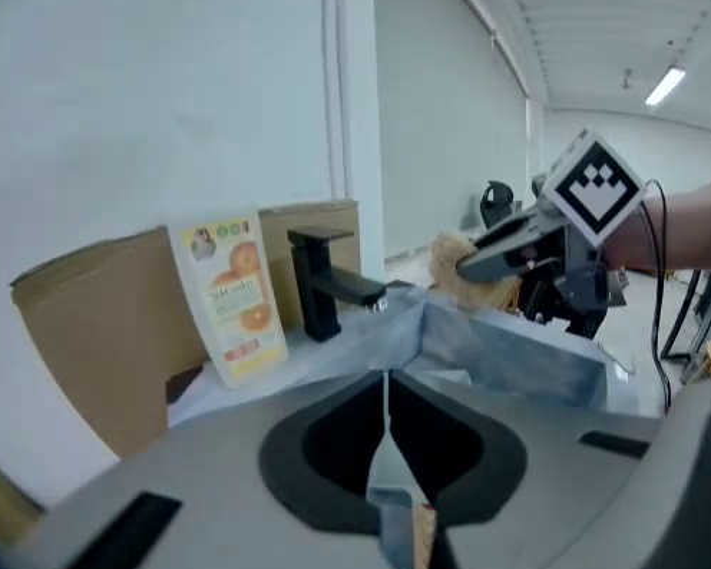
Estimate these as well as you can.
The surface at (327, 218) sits 0.40 m from the camera.
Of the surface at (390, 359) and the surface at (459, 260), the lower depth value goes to the surface at (459, 260).
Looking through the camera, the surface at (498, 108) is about 1.36 m away.
